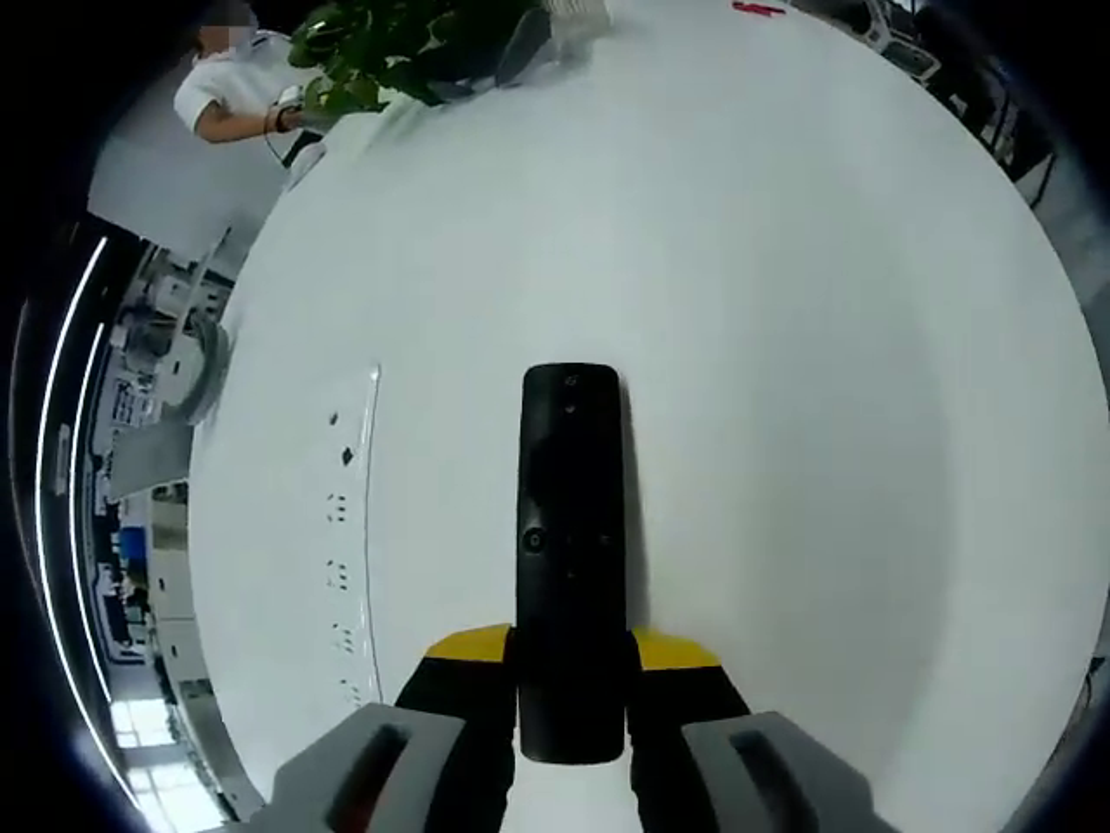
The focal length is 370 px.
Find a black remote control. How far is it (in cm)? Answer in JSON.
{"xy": [573, 634], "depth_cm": 10.7}
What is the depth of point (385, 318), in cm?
21.5
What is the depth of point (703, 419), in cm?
14.1
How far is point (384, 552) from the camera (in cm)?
18.3
